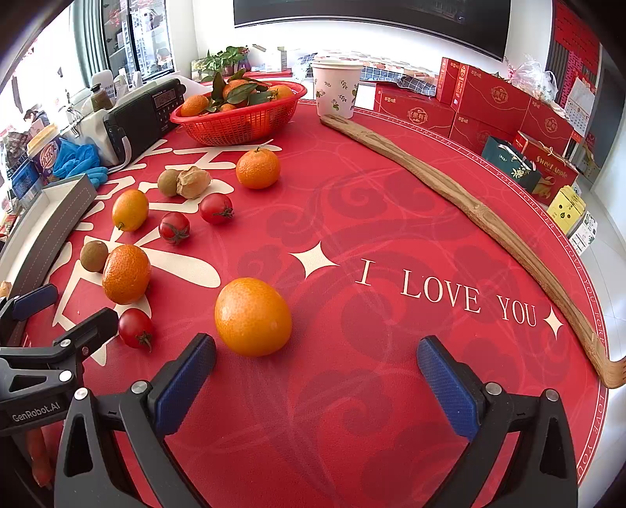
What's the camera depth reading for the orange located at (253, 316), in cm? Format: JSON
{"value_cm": 9.4}

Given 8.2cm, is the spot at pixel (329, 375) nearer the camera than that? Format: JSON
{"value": false}

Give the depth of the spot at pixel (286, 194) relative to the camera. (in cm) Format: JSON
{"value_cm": 18.4}

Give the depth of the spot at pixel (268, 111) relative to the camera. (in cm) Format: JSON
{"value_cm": 20.6}

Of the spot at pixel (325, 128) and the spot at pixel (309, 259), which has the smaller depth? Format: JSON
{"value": "spot at pixel (309, 259)"}

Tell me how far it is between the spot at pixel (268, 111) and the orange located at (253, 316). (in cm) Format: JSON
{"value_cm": 21.3}

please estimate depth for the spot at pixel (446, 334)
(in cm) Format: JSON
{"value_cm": 11.7}

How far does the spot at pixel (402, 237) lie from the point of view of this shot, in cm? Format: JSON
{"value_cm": 15.8}

